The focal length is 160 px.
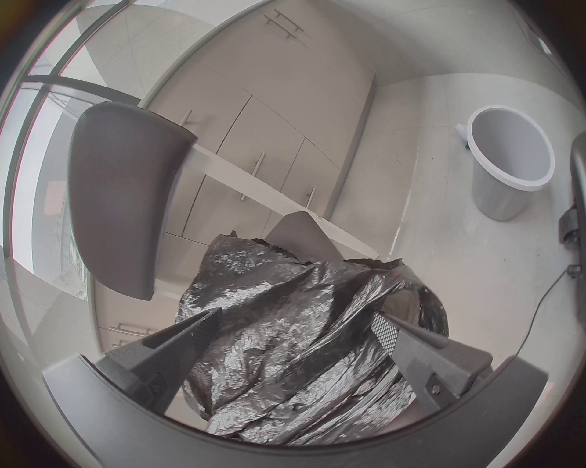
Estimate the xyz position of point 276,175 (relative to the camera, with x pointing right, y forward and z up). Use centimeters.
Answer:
(-5.2, 47.6, 18.1)

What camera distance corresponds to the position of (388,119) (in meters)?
0.638

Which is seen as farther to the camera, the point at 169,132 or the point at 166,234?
the point at 166,234

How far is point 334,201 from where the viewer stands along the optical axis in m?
0.754

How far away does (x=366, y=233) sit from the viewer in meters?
0.590

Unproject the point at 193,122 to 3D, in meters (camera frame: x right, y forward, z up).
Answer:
(-0.246, 0.301, 0.277)

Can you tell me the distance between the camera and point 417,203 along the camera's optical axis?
1.518 feet

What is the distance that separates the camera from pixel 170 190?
0.556ft

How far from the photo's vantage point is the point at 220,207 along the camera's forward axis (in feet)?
1.321

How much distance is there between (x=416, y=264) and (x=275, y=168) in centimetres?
54.0

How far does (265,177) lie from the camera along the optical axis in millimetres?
457

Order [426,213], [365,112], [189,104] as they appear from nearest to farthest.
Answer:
[189,104] < [426,213] < [365,112]

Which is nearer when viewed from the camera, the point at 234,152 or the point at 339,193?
the point at 234,152

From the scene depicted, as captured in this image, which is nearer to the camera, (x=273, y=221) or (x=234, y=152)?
(x=234, y=152)

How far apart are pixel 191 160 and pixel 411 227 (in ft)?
2.013

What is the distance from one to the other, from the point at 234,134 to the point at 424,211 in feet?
2.095

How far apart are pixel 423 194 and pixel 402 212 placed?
10.0 cm

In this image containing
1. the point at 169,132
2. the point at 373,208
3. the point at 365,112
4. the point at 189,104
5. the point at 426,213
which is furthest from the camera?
the point at 365,112

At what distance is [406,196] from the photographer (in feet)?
1.649

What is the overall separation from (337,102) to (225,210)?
2.073ft

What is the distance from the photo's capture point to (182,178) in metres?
0.328

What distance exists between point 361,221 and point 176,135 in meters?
0.639

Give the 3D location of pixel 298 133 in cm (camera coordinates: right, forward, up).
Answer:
(2.1, 48.1, 34.1)
